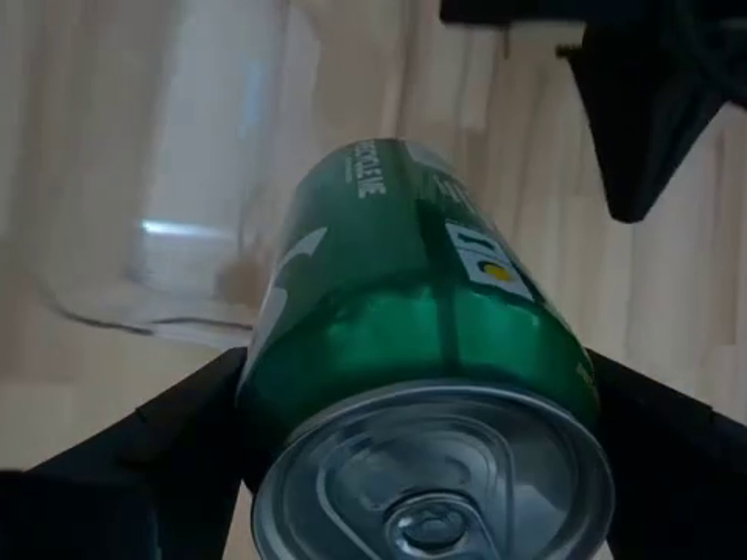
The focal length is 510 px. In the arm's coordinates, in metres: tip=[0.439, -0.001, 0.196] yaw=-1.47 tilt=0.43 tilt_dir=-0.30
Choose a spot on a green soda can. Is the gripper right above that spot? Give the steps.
Green soda can: at (419, 397)
Where the gripper would land: (398, 368)
Gap right in the image ~ -0.009 m, after correcting for the viewing angle (in raw pixels, the point is right of the landing spot)
Gap up in the image ~ 0.002 m
Image right, in the arm's axes = (cos(yaw), sin(yaw)) = (cos(-1.47), sin(-1.47)) = (0.101, -0.995)
Image up, in the arm's axes = (-sin(yaw), cos(yaw)) = (0.995, 0.101)
Move = gap right * image right + gap up * image up = -0.009 * (0.101, -0.995) + 0.002 * (0.995, 0.101) = (0.001, 0.009) m
New position = tip + move = (0.439, -0.001) + (0.001, 0.009) = (0.440, 0.008) m
Length of the move = sqrt(0.001**2 + 0.009**2) = 0.009 m
Lined up (within 0.02 m)? 0.009 < 0.02, so yes
